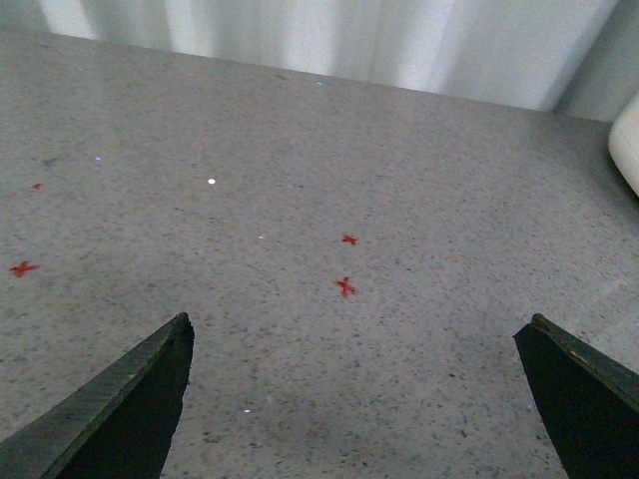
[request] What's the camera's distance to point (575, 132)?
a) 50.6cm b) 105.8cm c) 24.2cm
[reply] a)
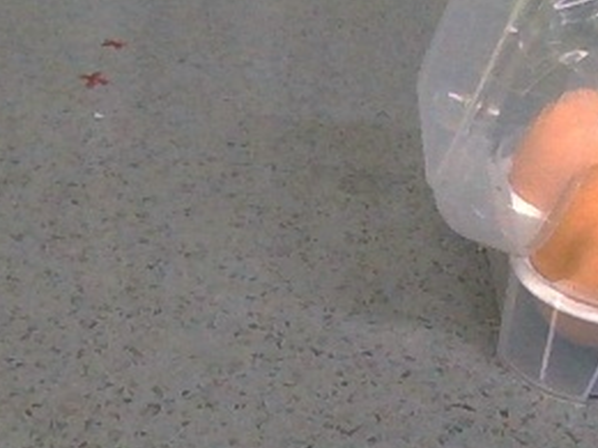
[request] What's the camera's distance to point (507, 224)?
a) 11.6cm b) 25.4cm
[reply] b)
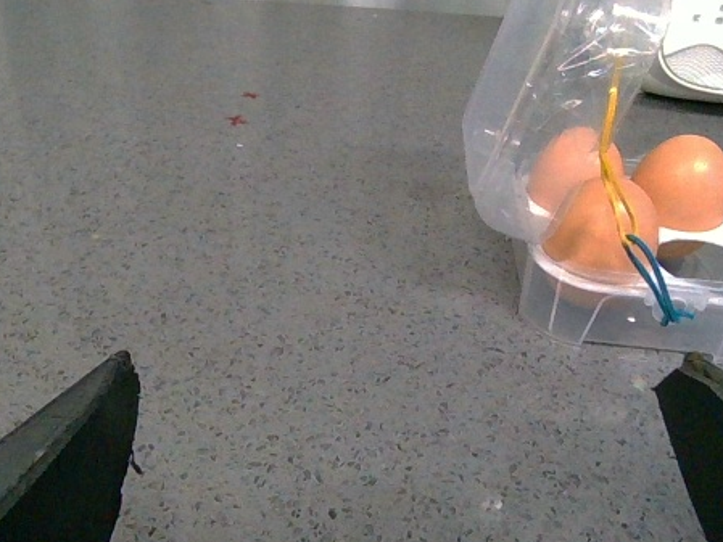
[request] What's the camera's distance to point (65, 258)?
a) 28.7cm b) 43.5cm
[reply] a)
